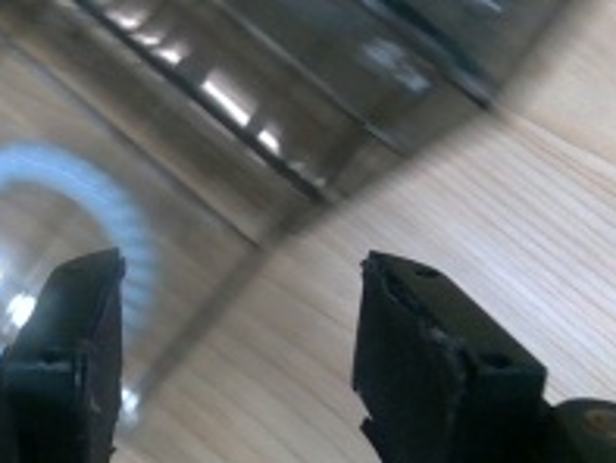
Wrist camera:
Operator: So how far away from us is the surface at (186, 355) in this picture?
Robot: 18.2 centimetres
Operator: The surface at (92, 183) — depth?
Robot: 18.2 centimetres
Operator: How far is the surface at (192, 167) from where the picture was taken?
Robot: 19.0 centimetres
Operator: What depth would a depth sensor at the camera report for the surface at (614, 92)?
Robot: 22.6 centimetres
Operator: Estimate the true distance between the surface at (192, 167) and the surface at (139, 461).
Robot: 8.2 centimetres
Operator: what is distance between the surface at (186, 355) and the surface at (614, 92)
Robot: 15.0 centimetres
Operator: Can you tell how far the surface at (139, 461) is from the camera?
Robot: 17.5 centimetres
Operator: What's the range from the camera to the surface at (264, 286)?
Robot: 19.1 centimetres
